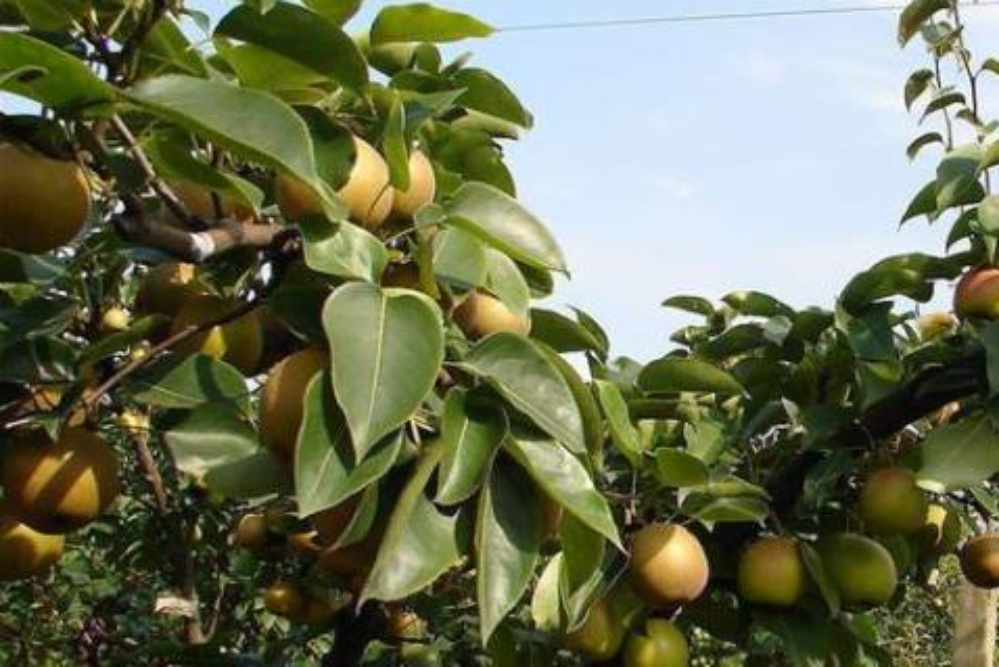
1. For my lab report, what is the width of the tree branch near (201, 239)?
0.02 meters
2. What's the camera's distance to the broad green leaf near (237, 124)?
(A) 1.29 meters
(B) 2.27 meters
(C) 4.00 meters
A
3. How long is the broad green leaf near (237, 124) in reality?
(A) 0.15 meters
(B) 0.09 meters
(C) 0.05 meters
(D) 0.24 meters
A
4. What distance is the thick branch near (972, 373) from the camera at?
(A) 1.94 meters
(B) 1.27 meters
A
